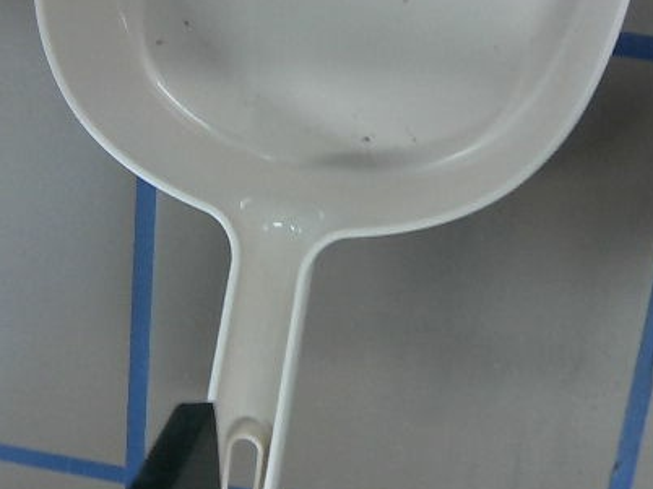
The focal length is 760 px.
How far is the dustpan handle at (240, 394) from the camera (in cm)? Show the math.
Real size ≈ 2.9 cm
Endpoints: (210, 391), (289, 401)
Size in pixels = sqrt((289 - 210)^2 + (401 - 391)^2) = 80 px
Distance = focal length * real size / size in pixels = 760 * 2.9 / 80 = 27.6 cm
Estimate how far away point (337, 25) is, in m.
0.320
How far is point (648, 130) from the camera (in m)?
0.321
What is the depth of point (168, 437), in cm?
12.7
